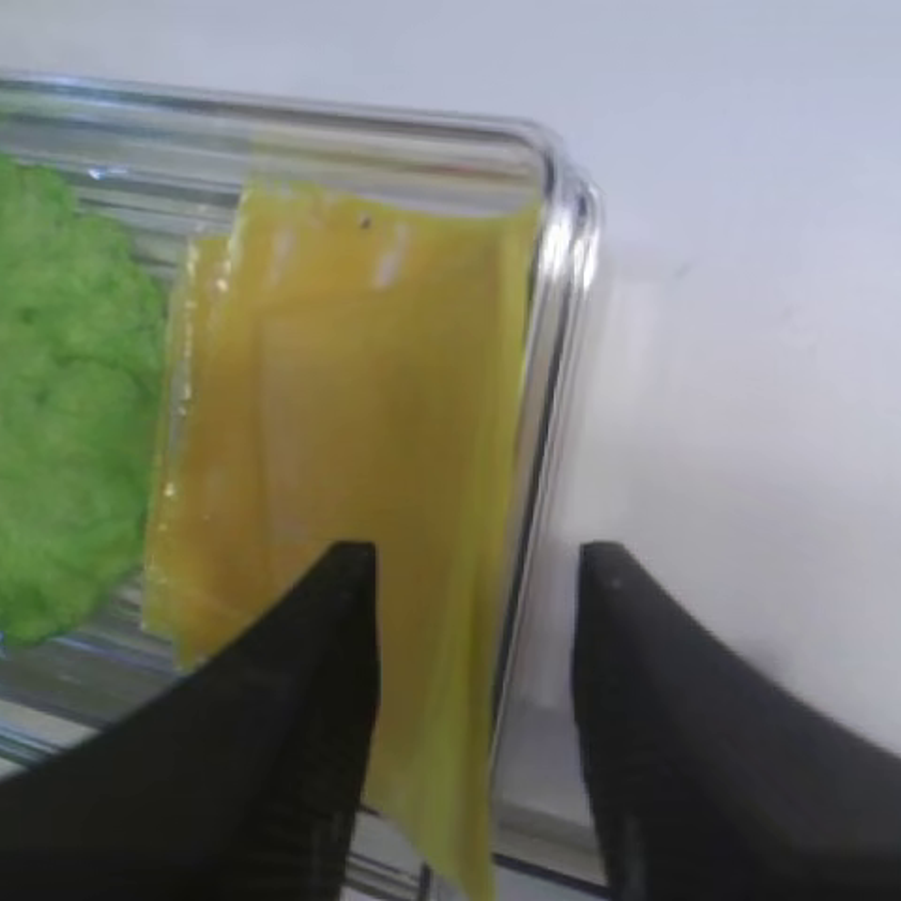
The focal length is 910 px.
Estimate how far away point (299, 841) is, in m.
0.076
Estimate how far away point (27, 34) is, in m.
0.241
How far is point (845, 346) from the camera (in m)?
0.183
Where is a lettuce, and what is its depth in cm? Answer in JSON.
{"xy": [19, 318], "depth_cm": 20.4}
